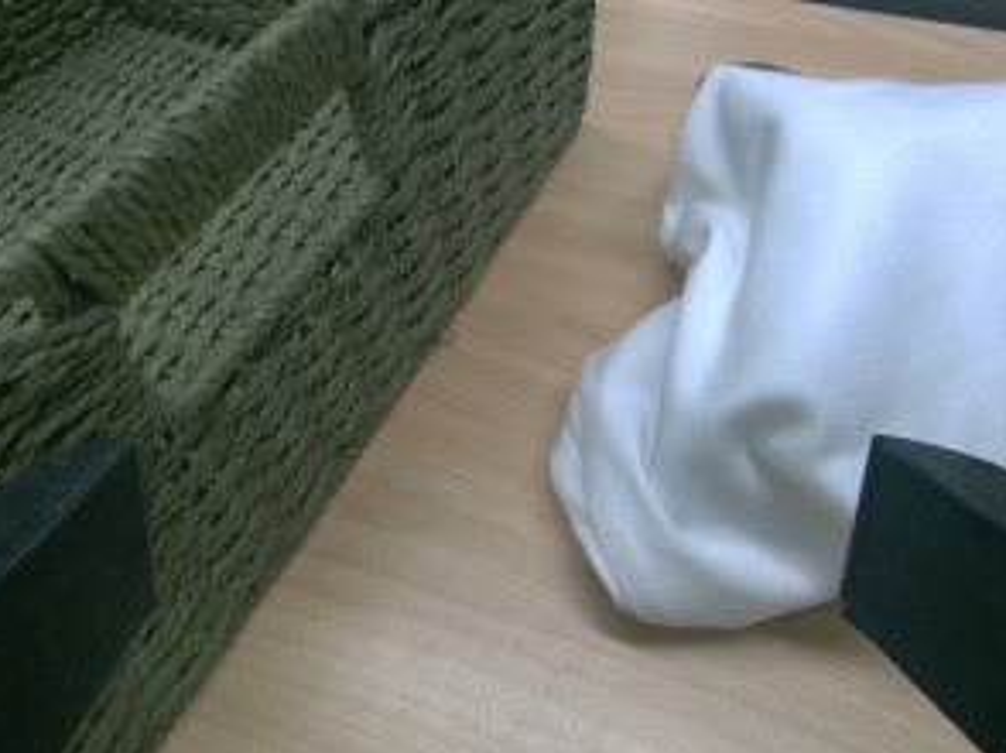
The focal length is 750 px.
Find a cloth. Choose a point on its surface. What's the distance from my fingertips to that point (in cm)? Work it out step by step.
Where the fingertips would meet: at (488, 453), depth ≈ 11.2 cm
Cloth: at (836, 323), depth ≈ 16.1 cm
Ahead = object depth - fingertip depth = 16.1 - 11.2 = 4.9 cm
Right of the fingertips ≈ 8.0 cm
Down from the fingertips ≈ -2.5 cm
Total distance = √(ahead² + right² + down²) = √(4.9² + 8.0² + (-2.5)²) = 9.7 cm
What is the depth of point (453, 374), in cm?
24.1
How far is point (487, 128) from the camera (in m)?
0.228
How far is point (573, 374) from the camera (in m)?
0.238
